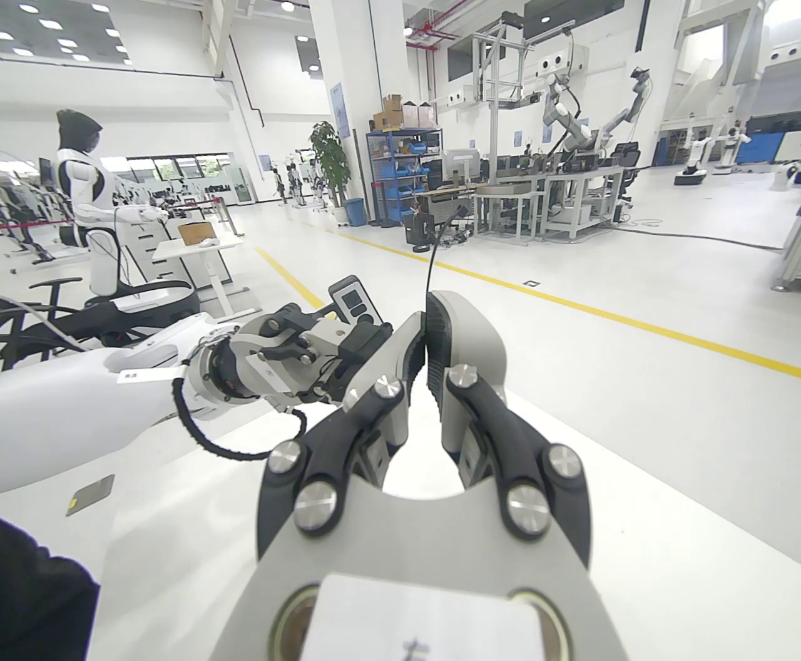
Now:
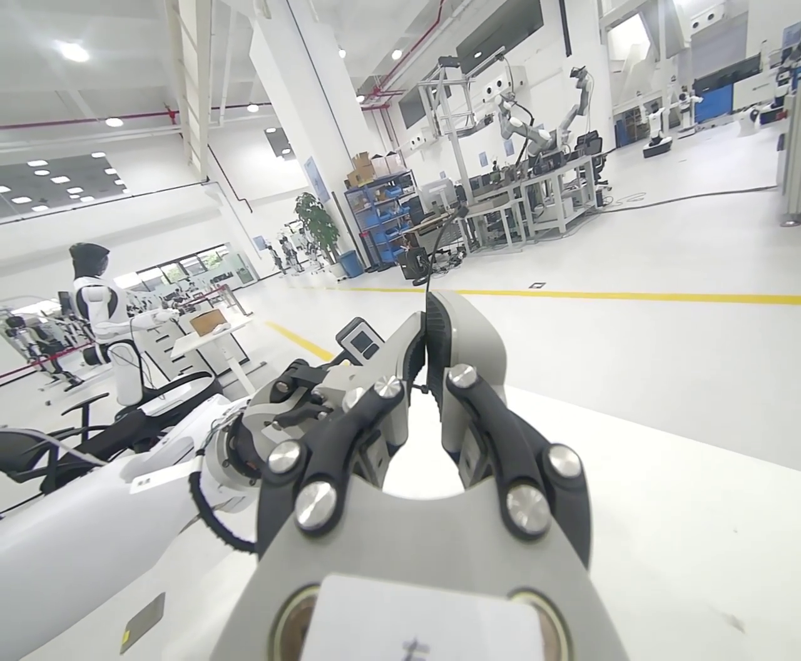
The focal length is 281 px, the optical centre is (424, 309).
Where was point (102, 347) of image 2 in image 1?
[81, 229]
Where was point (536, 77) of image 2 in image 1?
[597, 65]
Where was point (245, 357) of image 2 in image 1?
[229, 277]
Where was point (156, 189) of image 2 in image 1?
[162, 70]
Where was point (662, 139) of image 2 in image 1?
[697, 170]
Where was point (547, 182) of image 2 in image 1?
[573, 182]
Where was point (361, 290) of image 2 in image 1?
[360, 242]
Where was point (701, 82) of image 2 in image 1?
[755, 122]
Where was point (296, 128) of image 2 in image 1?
[330, 45]
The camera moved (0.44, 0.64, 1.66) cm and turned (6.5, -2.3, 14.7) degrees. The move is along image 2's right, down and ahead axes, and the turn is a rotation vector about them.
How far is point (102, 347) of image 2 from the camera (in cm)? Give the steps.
Match in image 1: (81, 229)
Lens distortion: small
Without the rotation = (81, 229) rotated by (-6.5, 2.3, -14.7) degrees = (106, 348)
Shift in x = 106 - 102 = 4 px, too small to triangulate
Estimated depth ≈ 210.6 cm
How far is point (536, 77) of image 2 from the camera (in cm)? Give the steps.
Match in image 1: (597, 65)
Lens distortion: small
Without the rotation = (597, 65) rotated by (-6.5, 2.3, -14.7) degrees = (536, 79)
Shift in y = 79 - 77 = 2 px, too small to triangulate
Estimated depth ≈ 669.6 cm
